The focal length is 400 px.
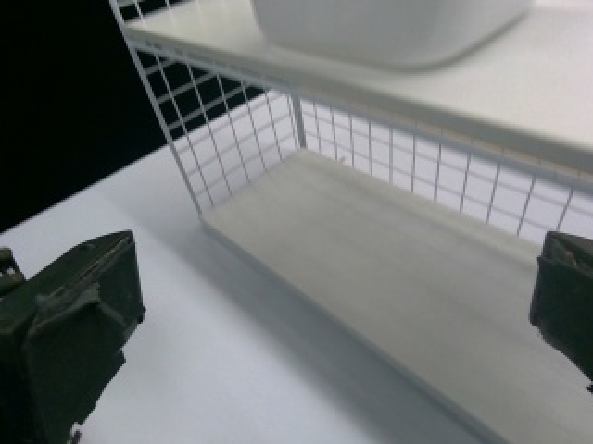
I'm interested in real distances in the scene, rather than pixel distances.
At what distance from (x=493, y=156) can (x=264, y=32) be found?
135mm

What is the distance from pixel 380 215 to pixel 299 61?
0.696 feet

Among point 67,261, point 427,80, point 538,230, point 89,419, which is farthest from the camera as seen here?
point 538,230

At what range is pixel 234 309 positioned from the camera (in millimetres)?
342

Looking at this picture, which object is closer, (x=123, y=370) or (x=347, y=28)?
(x=347, y=28)

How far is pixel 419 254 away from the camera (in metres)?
0.33

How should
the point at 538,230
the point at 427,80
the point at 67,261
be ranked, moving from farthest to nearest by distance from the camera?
the point at 538,230 → the point at 427,80 → the point at 67,261

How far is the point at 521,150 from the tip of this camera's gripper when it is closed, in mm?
67

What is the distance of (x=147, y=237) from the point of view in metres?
0.43

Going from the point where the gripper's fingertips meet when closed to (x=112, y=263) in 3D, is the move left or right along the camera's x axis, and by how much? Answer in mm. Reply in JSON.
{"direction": "left", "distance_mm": 46}

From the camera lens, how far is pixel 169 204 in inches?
18.27

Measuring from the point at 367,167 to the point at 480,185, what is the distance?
0.386 feet

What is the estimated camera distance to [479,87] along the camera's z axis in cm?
14.4

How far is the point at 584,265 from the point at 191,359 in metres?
0.29

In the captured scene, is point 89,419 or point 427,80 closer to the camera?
point 427,80

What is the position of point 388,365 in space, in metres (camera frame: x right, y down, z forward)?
(0.065, 0.102, 0.285)

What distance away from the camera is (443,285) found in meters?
0.31

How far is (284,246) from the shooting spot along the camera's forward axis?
0.36 meters

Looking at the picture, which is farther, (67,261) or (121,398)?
(121,398)

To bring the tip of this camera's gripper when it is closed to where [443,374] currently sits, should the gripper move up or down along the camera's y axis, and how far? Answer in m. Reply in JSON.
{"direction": "down", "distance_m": 0.093}

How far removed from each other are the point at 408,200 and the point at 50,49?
615mm

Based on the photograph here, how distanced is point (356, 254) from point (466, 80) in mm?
211

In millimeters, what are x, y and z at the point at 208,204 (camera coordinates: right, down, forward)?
(-98, -20, 449)

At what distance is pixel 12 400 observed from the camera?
5.8cm

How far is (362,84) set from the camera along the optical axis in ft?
0.53

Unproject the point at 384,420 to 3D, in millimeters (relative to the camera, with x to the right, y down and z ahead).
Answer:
(57, 129, 259)

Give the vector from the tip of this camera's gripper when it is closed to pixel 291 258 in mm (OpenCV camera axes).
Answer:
(-14, 25, 241)
